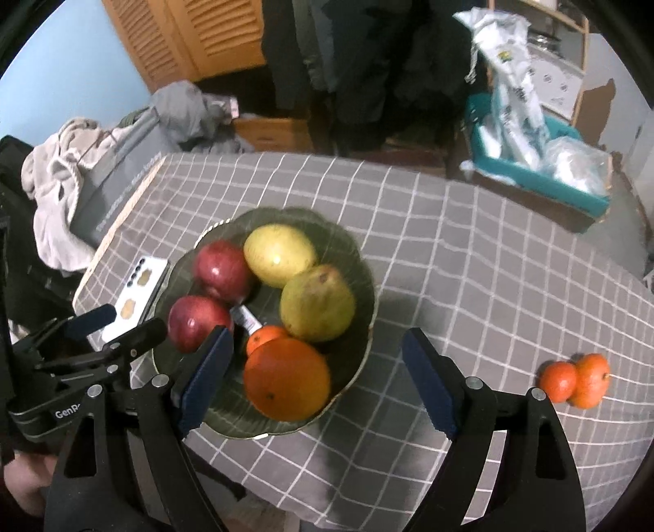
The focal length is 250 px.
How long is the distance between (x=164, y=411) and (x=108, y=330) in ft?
1.17

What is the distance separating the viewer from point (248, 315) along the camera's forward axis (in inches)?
10.85

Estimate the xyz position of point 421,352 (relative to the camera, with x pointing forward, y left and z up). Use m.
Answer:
(0.090, -0.042, -0.035)

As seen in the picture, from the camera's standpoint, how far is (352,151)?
741mm

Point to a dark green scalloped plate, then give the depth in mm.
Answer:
(360, 264), 223 mm

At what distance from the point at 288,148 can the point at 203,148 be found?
297 mm

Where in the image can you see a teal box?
(540, 172)

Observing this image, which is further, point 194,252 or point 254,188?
point 254,188

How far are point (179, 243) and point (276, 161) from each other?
0.20 meters

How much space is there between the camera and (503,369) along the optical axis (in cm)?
18.2

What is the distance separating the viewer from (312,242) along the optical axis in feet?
0.86

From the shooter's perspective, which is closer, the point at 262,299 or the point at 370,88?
the point at 262,299

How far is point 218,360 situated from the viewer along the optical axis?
9.5 cm

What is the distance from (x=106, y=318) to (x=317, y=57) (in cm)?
57.4

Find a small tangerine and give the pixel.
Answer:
[266,336]

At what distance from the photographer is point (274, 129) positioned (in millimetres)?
760

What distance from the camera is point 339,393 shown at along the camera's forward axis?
166 mm

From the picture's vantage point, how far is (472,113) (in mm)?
377

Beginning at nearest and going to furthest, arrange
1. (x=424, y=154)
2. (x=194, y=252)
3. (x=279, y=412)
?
(x=279, y=412)
(x=194, y=252)
(x=424, y=154)

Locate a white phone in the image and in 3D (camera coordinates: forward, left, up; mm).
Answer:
(139, 291), at (314, 269, -40)

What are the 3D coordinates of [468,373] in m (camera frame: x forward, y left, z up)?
(0.186, -0.139, -0.099)
